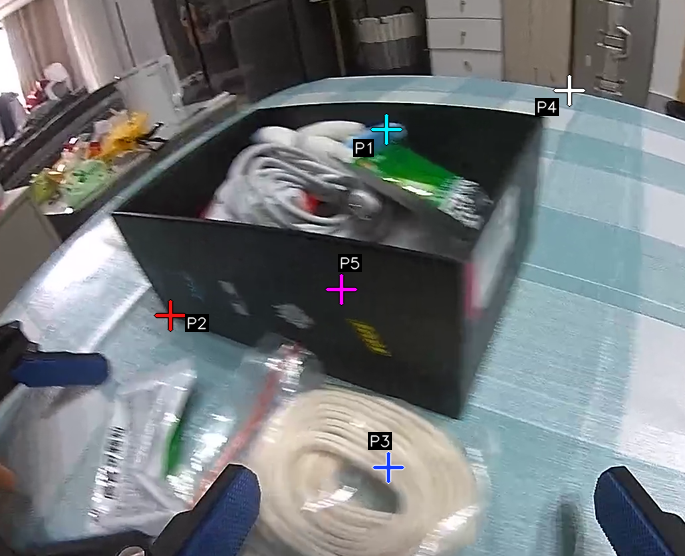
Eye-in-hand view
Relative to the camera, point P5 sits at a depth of 4.9 in.
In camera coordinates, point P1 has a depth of 7.4 in.
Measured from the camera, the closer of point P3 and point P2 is point P3.
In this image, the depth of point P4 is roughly 57.5 in.
